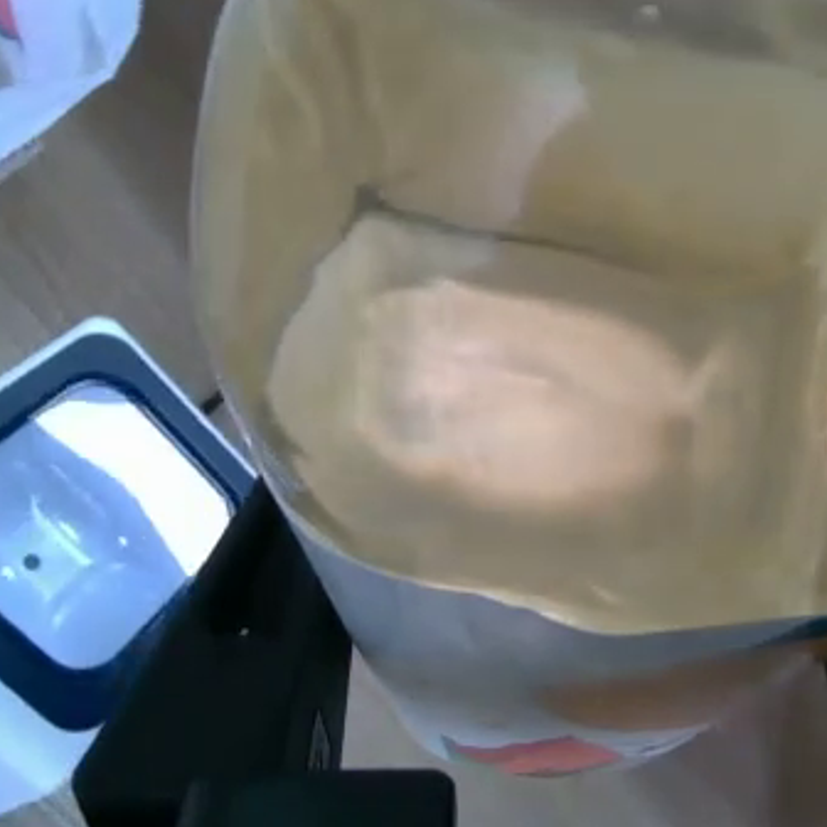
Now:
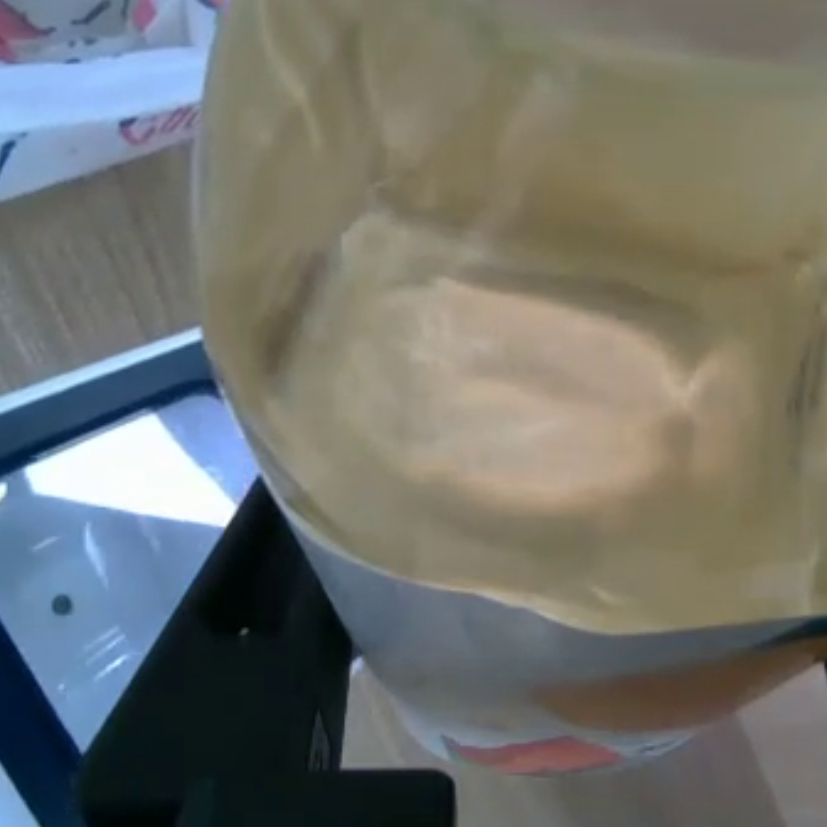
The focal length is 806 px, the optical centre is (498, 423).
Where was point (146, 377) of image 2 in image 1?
[42, 379]
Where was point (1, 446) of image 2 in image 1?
out of view
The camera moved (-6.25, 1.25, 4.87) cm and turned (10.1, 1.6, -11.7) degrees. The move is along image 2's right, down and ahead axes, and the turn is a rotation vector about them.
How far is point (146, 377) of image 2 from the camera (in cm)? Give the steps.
Same point in image 1: (42, 379)
Lens distortion: small
Without the rotation = (42, 379) rotated by (-10.1, -1.6, 11.7) degrees = (18, 426)
Parallax in x = 18 - 146 = -128 px
Pixels from centre = 18 - 498 = -480 px
Depth = (focal length × move right - pixels from centre × move ahead) / parallax = (806 × (-6.25) - (-480) × 4.87) / (-128) = (-5037.5 - (-2337.6)) / (-128) = -2699.9 / (-128) = 21.1 cm
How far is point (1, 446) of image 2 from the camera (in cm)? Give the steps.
Same point in image 1: out of view, so can't triangulate
Depth by eye ≈ 17.8 cm
